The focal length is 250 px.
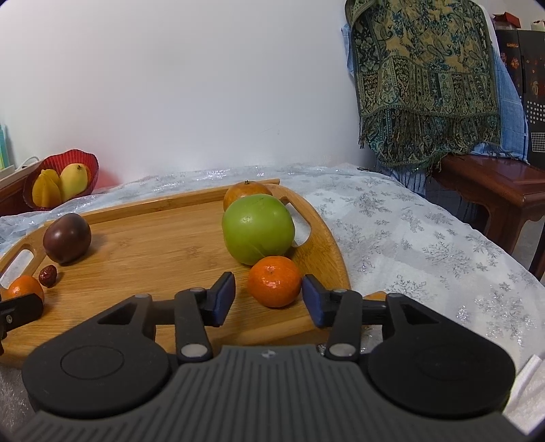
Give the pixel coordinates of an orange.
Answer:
(247, 192)

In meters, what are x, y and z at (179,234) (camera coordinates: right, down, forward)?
(-0.100, 0.020, 0.268)

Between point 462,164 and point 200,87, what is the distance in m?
0.670

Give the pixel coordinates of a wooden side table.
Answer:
(494, 184)

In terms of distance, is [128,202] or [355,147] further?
[355,147]

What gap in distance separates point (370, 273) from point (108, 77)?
729mm

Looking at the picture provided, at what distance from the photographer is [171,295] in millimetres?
184

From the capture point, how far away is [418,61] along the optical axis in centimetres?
49.6

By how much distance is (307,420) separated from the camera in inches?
1.39

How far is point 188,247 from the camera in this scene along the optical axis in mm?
247

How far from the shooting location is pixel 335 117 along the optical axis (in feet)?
2.125

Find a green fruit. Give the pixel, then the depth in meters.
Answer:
(258, 230), 0.187 meters

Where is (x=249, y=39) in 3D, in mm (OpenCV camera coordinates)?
(-53, -450, 529)

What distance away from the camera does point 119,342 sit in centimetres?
5.3

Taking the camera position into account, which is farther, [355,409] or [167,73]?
[167,73]

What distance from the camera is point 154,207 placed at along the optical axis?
327mm

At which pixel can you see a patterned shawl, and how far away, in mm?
(422, 85), 523 mm

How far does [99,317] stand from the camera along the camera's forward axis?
0.216 feet

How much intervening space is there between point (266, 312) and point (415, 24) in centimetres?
77.7

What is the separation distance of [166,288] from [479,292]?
0.280 metres

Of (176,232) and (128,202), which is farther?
(128,202)
